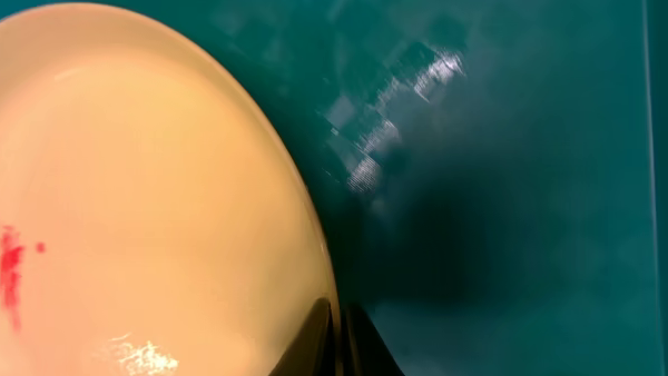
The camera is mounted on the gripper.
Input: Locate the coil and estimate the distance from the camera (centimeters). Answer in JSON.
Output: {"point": null, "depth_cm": null}
